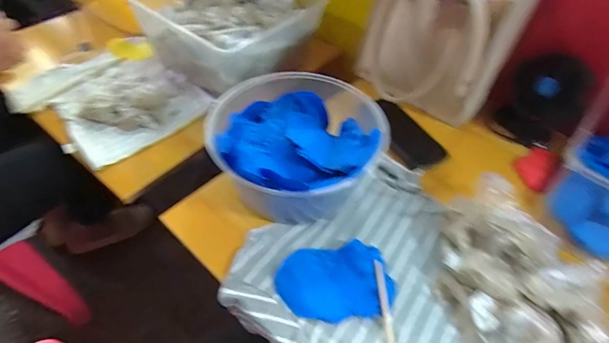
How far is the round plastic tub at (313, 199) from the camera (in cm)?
47.0
